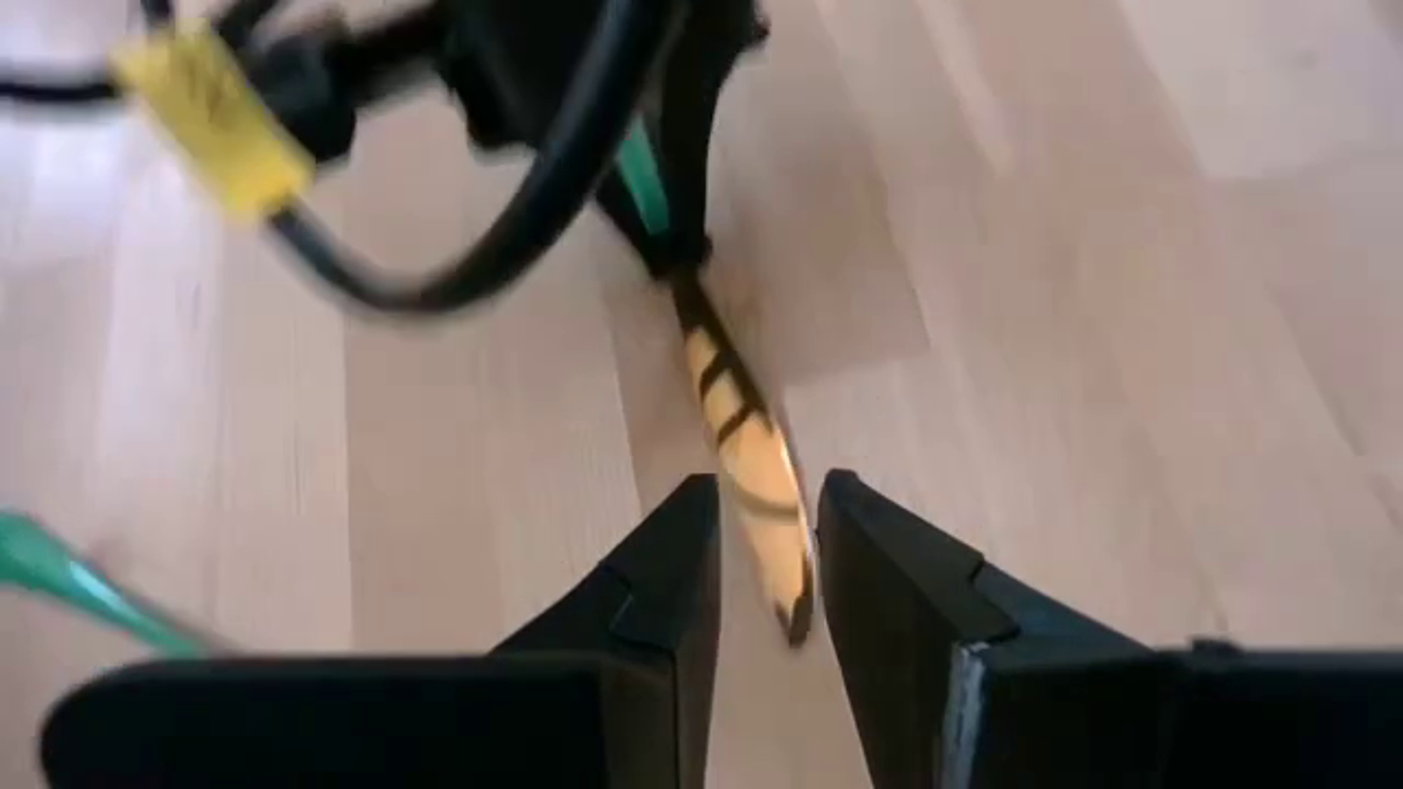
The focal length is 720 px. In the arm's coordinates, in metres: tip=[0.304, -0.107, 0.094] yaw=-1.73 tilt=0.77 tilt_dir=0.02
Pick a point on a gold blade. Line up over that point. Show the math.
Gold blade: pixel (748, 435)
Going straight down, the gripper lands at: (795, 593)
Error right in the picture ≈ -0.012 m
Error up in the picture ≈ 0.046 m
Picture right, in the arm's axes = (cos(yaw), sin(yaw)) = (cos(-1.73), sin(-1.73)) = (-0.159, -0.987)
Picture up, in the arm's axes = (-sin(yaw), cos(yaw)) = (0.987, -0.159)
Move = error right * picture right + error up * picture up = -0.012 * (-0.159, -0.987) + 0.046 * (0.987, -0.159) = (0.047, 0.005) m
Target = tip + move = (0.304, -0.107) + (0.047, 0.005) = (0.351, -0.102) m
Length of the move = sqrt(0.047^2 + 0.005^2) = 0.047 m
Lined up before the move (within 0.02 m)? 0.047 >= 0.02, so no
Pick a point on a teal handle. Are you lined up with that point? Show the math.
Teal handle: pixel (40, 568)
Going straight down, the gripper lands at: (795, 593)
Error right in the picture ≈ -0.245 m
Error up in the picture ≈ 0.010 m
Picture right, in the arm's axes = (cos(yaw), sin(yaw)) = (cos(-1.73), sin(-1.73)) = (-0.159, -0.987)
Picture up, in the arm's axes = (-sin(yaw), cos(yaw)) = (0.987, -0.159)
Move = error right * picture right + error up * picture up = -0.245 * (-0.159, -0.987) + 0.010 * (0.987, -0.159) = (0.049, 0.240) m
Target = tip + move = (0.304, -0.107) + (0.049, 0.240) = (0.353, 0.133) m
Length of the move = sqrt(0.049^2 + 0.240^2) = 0.245 m
Lined up (within 0.02 m)? 0.245 >= 0.02, so no
